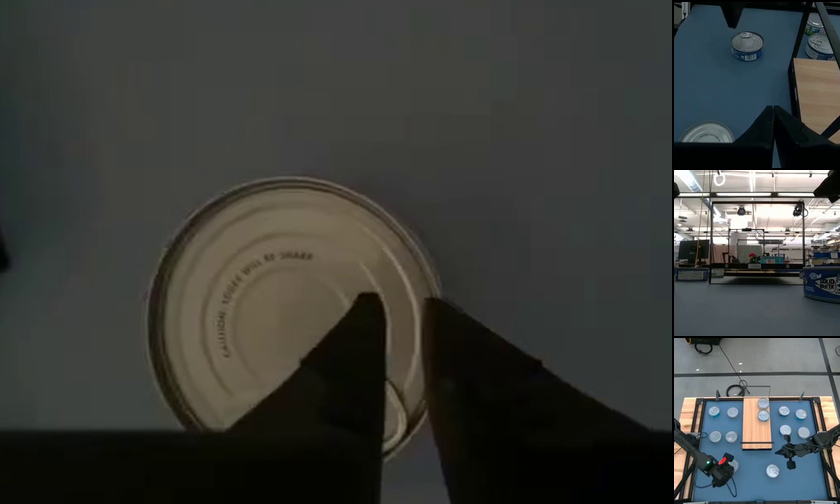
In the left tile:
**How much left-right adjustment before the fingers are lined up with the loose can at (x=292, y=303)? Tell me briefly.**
0.029 metres left, approximately.

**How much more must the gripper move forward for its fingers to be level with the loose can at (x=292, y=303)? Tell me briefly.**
Roughly 0.036 metres ahead of the tips.

